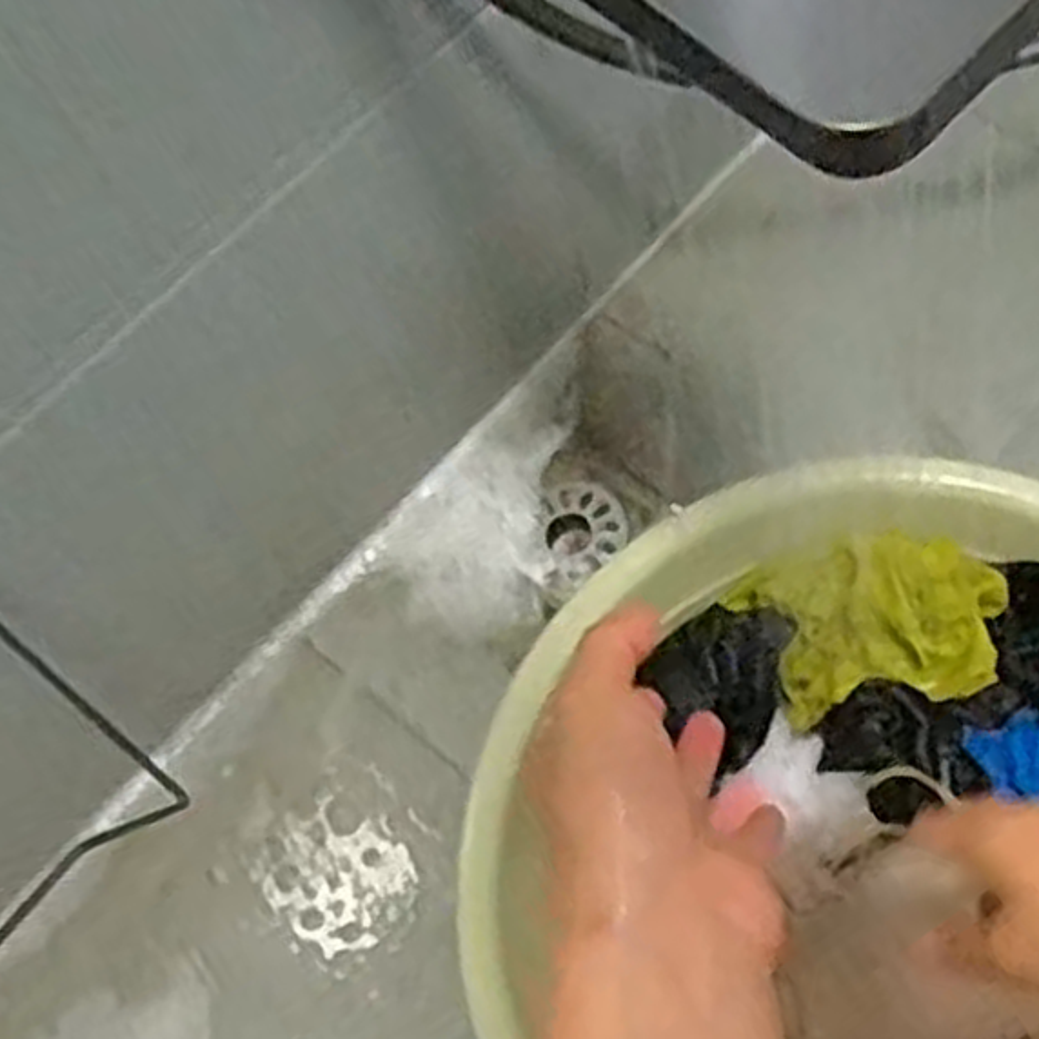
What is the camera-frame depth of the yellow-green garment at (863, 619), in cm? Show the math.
Edge pixels: (733, 611), (982, 559)
Physical size across the view ≈ 13.3 cm
Size in the image = √((982 − 733)² + (611 − 559)²) = 254 px
Focal length ≈ 1320 px
Depth = focal length × physical size ÷ size in the image = 1320 × 13.3 ÷ 254 = 69.1 cm
